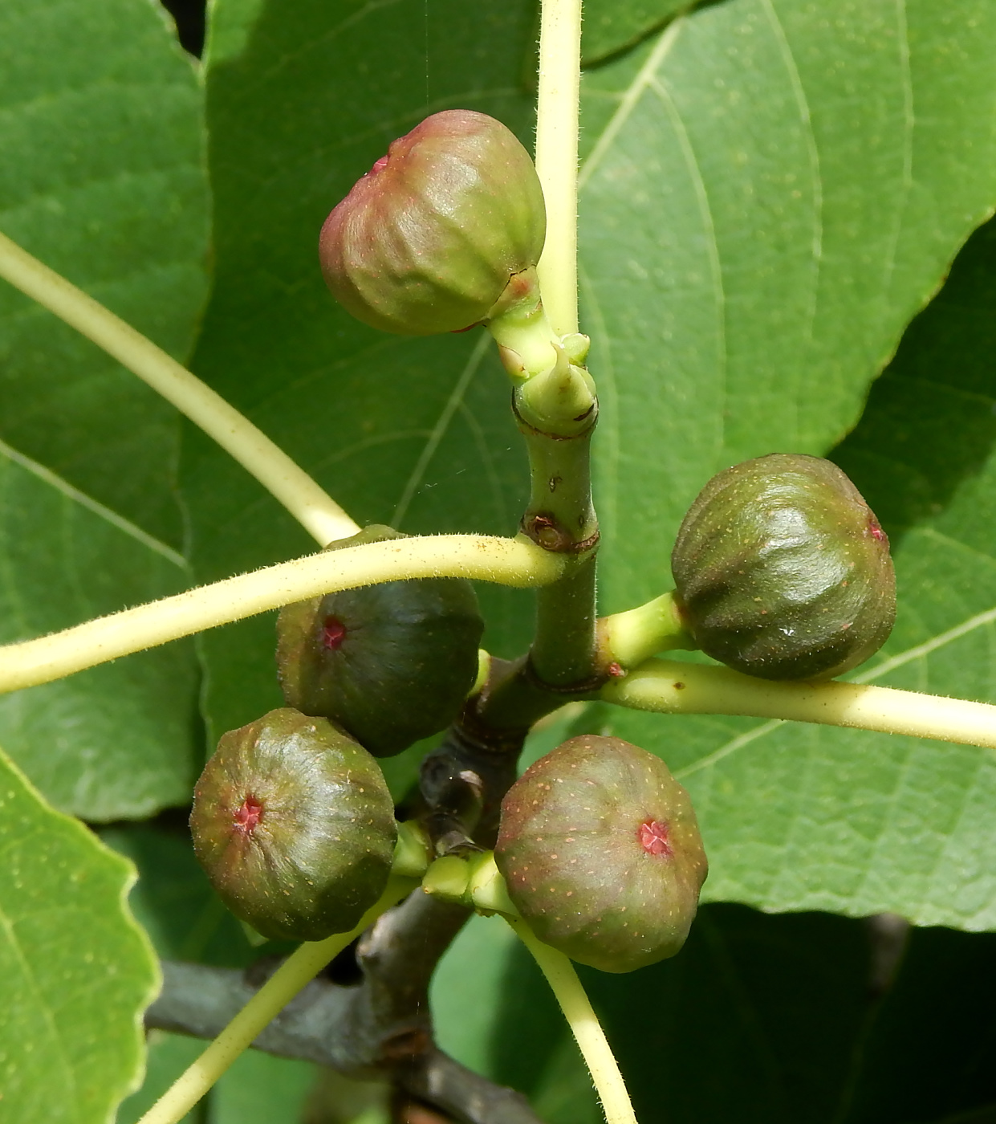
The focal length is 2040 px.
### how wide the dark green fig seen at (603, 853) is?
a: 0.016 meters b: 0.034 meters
b

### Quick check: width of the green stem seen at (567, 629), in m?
0.009 meters.

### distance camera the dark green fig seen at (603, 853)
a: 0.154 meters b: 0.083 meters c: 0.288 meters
c

